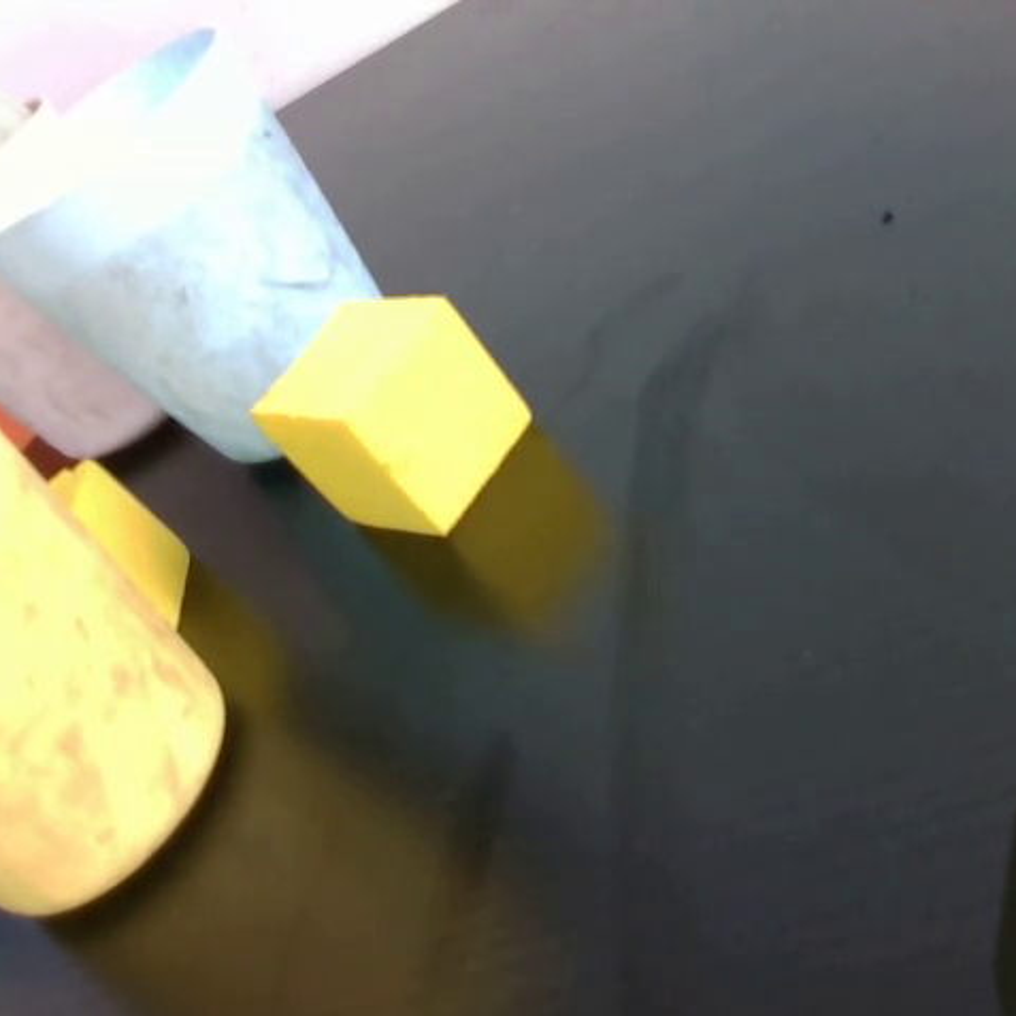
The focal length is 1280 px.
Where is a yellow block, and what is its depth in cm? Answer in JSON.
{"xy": [392, 414], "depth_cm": 22.5}
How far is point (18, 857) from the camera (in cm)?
20.7
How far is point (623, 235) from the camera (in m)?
0.28
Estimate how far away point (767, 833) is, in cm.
15.9
